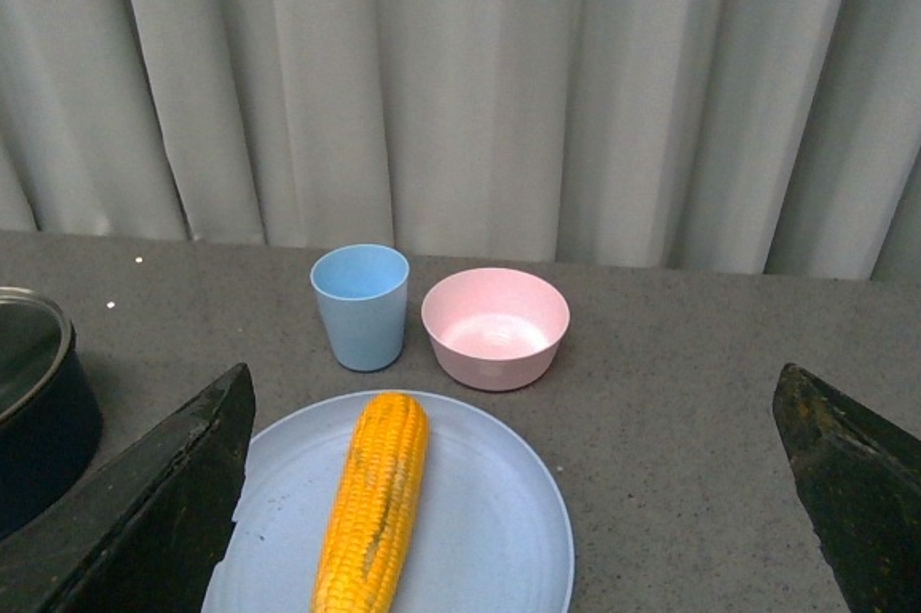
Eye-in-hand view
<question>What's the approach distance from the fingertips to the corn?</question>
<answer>0.147 m</answer>
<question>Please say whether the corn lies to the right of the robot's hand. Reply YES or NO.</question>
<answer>NO</answer>
